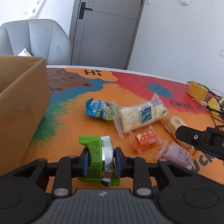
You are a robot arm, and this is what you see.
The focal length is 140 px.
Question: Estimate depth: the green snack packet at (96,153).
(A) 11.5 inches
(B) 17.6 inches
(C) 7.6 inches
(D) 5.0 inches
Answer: (D)

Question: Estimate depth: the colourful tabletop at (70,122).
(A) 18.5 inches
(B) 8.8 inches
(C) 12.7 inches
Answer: (B)

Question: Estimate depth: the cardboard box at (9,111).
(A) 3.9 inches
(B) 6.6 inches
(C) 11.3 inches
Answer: (A)

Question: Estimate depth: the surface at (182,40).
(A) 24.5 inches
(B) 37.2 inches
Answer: (B)

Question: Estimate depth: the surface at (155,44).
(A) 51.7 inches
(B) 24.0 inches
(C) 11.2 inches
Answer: (A)

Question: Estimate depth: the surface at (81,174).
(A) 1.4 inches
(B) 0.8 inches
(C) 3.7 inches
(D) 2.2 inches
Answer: (C)

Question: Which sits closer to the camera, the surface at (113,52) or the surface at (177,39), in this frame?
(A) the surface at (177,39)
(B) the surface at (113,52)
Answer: (A)

